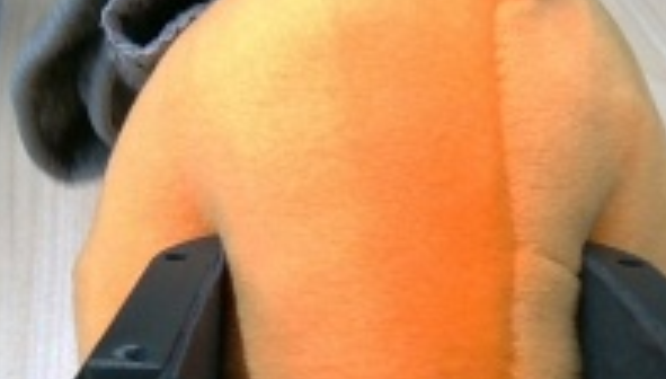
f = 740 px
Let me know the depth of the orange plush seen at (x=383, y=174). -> The estimated depth of the orange plush seen at (x=383, y=174) from the camera is 0.086 m.
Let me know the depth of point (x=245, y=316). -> The estimated depth of point (x=245, y=316) from the camera is 0.089 m.
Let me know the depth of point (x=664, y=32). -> The estimated depth of point (x=664, y=32) from the camera is 0.302 m.
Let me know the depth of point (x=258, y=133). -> The estimated depth of point (x=258, y=133) from the camera is 0.089 m.
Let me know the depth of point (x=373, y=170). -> The estimated depth of point (x=373, y=170) from the camera is 0.086 m.
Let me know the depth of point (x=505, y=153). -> The estimated depth of point (x=505, y=153) from the camera is 0.087 m.
